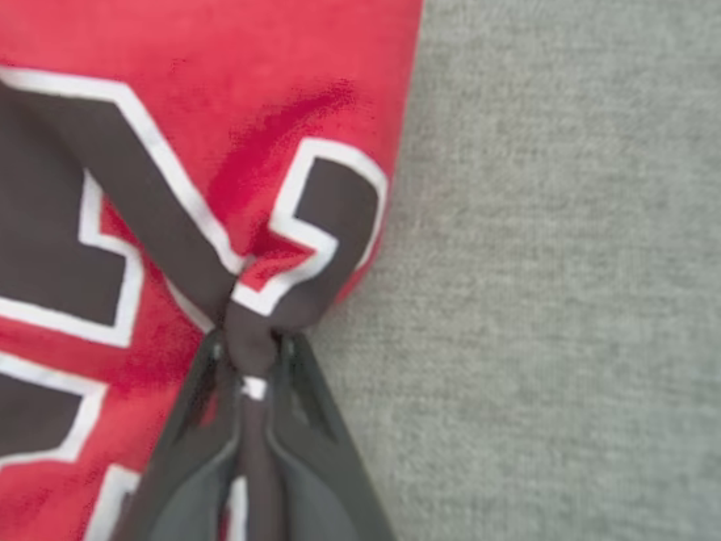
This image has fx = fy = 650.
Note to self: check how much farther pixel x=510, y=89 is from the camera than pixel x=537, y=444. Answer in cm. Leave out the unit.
3.3

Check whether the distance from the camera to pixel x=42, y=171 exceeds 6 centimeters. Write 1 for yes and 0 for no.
1

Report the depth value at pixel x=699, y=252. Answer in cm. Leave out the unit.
10.4

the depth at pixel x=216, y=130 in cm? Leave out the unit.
9.0

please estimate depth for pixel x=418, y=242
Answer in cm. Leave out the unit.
10.4

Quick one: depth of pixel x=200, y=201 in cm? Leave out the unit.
8.9

